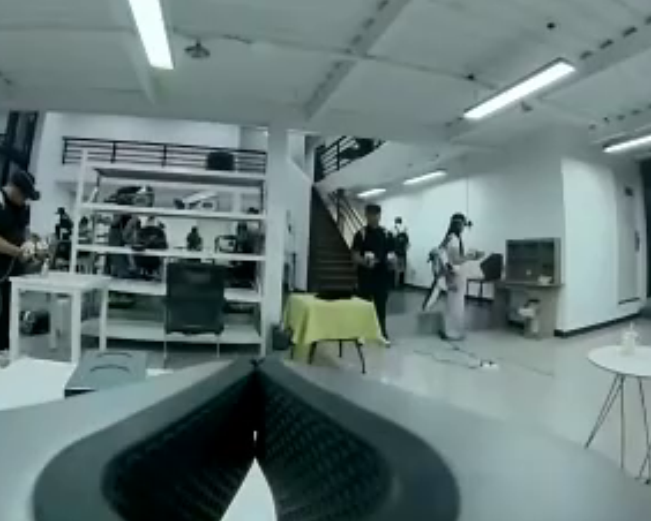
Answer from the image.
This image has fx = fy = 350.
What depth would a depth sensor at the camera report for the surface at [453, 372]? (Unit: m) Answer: 3.30
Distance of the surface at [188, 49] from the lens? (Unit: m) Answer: 2.06
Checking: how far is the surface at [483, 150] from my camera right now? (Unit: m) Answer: 5.37
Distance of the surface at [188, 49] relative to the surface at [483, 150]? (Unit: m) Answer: 4.88
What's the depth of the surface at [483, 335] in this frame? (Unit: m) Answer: 4.68
